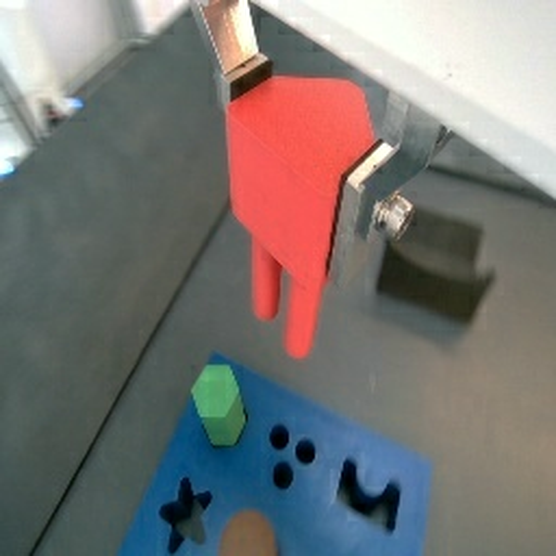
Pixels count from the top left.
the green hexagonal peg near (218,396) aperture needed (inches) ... 1.3
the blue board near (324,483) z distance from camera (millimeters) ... 300
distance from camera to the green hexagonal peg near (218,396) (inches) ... 11.5
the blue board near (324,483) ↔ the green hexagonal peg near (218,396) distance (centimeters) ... 11.1
